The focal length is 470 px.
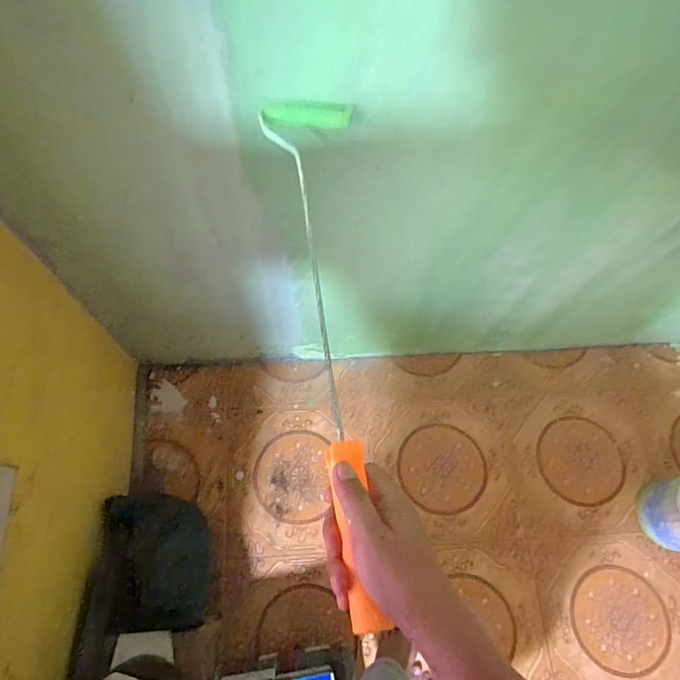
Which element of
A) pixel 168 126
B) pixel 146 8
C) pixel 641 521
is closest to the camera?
pixel 146 8

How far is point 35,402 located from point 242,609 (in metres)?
0.675

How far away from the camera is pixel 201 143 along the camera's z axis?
25.80 inches

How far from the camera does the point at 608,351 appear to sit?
1.506m

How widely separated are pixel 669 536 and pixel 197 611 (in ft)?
3.799

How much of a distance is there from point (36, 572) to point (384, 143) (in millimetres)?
924

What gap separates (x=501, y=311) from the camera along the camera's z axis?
1.229 m

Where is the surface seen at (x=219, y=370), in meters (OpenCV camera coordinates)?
(-0.367, 0.096, 1.419)

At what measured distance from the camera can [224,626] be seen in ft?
3.487

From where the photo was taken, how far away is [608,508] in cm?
128.0

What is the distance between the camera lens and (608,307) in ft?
4.265

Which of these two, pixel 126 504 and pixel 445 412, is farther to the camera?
pixel 445 412

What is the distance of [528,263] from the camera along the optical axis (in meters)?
1.036

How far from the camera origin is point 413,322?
1225 mm

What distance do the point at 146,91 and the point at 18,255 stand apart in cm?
37.4

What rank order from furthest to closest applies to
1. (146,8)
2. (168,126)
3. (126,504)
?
(126,504)
(168,126)
(146,8)

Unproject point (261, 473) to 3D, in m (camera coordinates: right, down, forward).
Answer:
(-0.217, 0.375, 1.287)

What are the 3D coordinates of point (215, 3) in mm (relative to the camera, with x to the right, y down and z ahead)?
(-126, -339, 486)

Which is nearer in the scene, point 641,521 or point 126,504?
point 126,504

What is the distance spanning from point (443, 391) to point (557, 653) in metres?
0.715

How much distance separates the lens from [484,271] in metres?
1.052

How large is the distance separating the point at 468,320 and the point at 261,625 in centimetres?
90.9
